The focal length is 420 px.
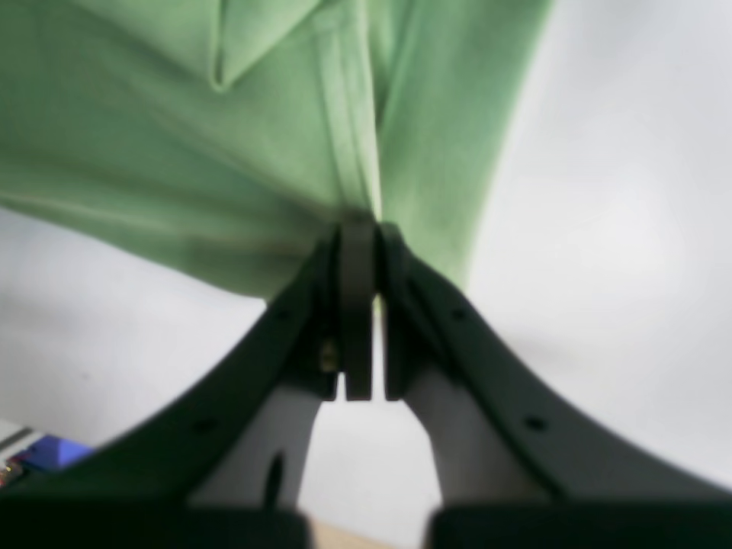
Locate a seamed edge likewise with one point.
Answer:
(353, 168)

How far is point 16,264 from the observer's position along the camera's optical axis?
0.595 ft

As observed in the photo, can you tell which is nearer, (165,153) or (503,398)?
(503,398)

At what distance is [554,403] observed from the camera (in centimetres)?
6.1

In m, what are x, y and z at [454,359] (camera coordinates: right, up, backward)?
(0.015, -0.015, -0.072)

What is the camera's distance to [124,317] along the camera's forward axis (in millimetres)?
179

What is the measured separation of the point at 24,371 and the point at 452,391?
0.215 metres

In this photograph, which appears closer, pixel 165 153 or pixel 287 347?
pixel 287 347

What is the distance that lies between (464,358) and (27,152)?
6.62 inches

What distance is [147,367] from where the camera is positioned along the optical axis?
183mm

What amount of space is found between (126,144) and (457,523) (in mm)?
159

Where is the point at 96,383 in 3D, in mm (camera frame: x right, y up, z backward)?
(-122, -49, -190)

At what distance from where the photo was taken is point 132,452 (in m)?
0.053

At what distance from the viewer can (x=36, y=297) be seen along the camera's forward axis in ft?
0.603

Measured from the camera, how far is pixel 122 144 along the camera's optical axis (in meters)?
0.148

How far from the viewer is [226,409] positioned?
6.1 cm

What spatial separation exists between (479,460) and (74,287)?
0.184 m

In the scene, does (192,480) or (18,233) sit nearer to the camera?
(192,480)
